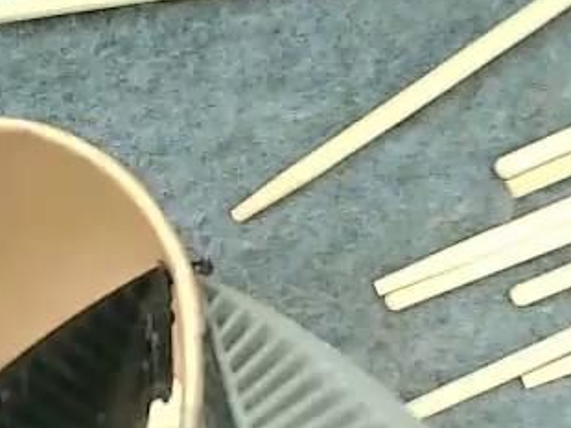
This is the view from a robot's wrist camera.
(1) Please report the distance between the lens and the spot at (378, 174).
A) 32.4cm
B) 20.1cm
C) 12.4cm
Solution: B)
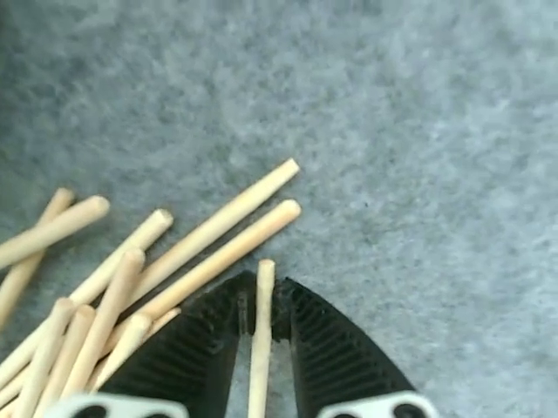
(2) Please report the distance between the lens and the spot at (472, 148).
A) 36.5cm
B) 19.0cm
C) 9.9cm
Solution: C)
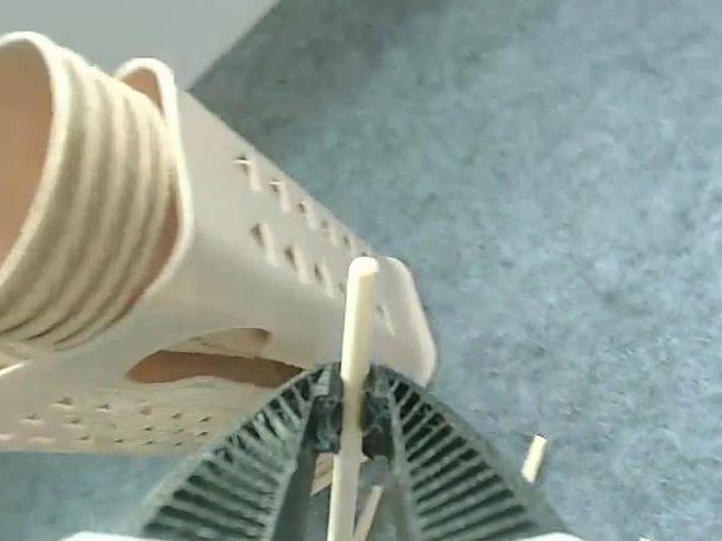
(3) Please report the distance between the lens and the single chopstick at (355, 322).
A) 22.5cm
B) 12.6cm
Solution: B)
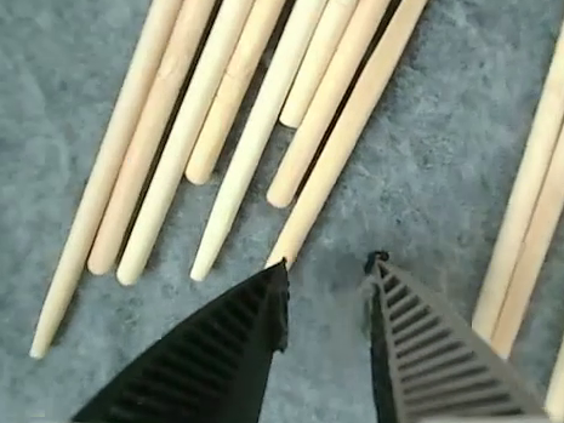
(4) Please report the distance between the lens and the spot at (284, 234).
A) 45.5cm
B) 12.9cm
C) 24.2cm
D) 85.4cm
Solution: B)
